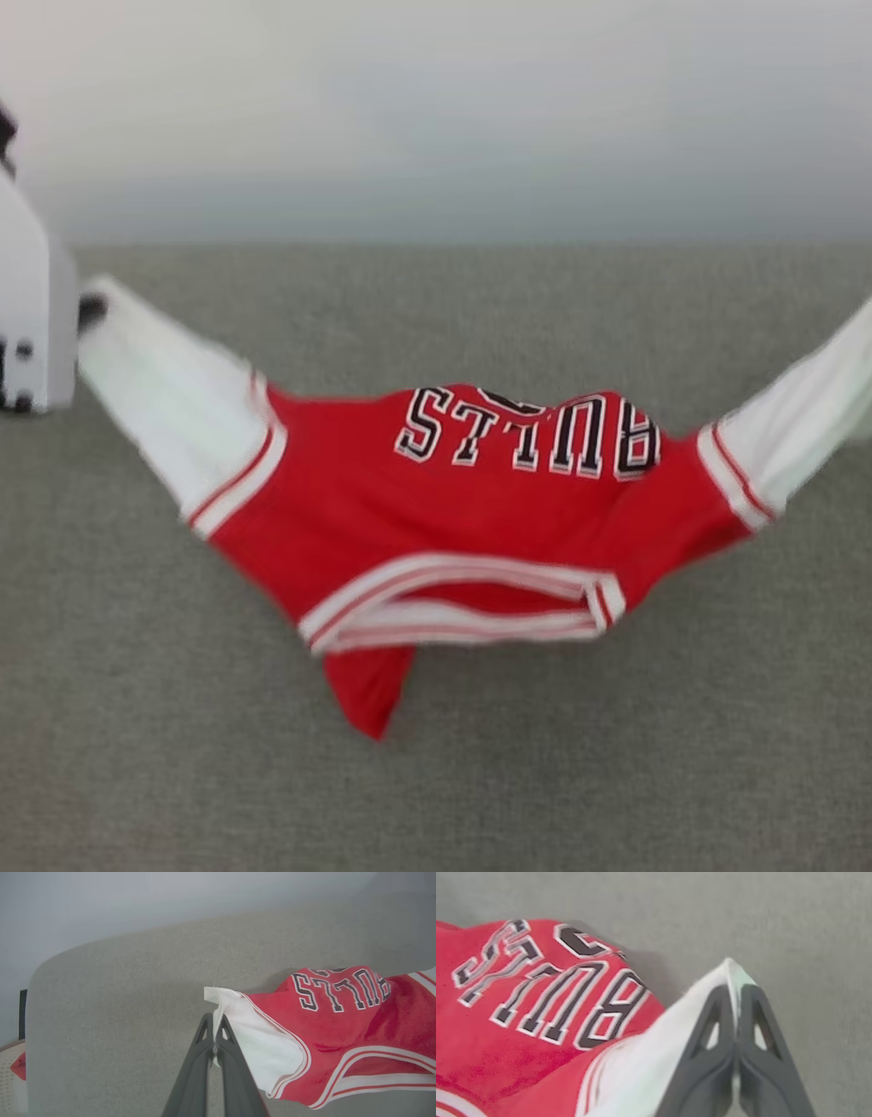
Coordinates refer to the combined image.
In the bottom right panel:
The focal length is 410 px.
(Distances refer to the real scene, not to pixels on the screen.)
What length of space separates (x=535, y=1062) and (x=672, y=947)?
0.129 meters

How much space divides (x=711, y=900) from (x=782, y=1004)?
109mm

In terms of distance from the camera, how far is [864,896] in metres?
0.306

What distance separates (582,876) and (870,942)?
10.38 inches

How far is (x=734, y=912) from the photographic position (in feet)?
1.085

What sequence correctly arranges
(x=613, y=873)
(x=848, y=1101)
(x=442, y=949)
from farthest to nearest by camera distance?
(x=613, y=873)
(x=442, y=949)
(x=848, y=1101)

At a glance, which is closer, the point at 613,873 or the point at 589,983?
the point at 589,983

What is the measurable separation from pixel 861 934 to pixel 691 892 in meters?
0.146

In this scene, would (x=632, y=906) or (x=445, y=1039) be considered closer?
(x=445, y=1039)

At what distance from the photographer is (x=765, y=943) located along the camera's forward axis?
0.312 meters

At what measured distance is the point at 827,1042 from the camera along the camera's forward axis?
276mm

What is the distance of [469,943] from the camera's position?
0.321m

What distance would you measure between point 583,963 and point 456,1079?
0.333 ft

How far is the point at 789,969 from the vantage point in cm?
30.0

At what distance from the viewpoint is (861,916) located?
0.980 ft

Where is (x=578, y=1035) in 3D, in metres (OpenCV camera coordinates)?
(-0.044, 0.024, 0.272)

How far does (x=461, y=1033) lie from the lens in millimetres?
292

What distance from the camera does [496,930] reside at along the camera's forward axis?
12.79 inches

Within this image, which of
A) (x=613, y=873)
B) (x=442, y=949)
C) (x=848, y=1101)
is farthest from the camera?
(x=613, y=873)

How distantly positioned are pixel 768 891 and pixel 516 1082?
0.229m

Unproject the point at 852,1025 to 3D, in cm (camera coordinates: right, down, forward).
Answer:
(13.7, 2.3, 27.4)

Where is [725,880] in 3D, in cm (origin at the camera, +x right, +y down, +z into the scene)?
(6.1, -9.9, 34.6)

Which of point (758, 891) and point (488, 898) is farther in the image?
point (488, 898)
